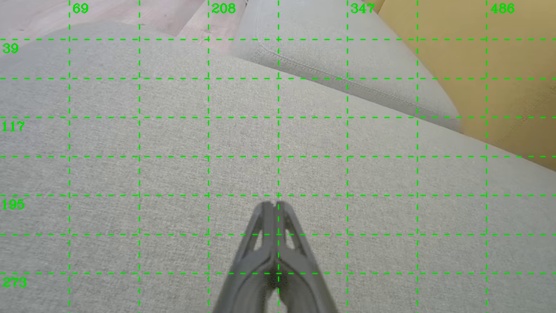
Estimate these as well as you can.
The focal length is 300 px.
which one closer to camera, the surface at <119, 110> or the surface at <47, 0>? the surface at <119, 110>
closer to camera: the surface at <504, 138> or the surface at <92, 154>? the surface at <92, 154>
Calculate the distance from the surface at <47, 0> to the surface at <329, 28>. roughly 116.2 cm
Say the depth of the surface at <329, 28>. roughly 78.0 cm
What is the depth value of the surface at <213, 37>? roughly 149.6 cm
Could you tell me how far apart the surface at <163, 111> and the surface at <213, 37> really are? roughly 133.8 cm
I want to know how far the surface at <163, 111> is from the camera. roughly 28.2 cm
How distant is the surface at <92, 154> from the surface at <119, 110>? roughly 6.1 cm
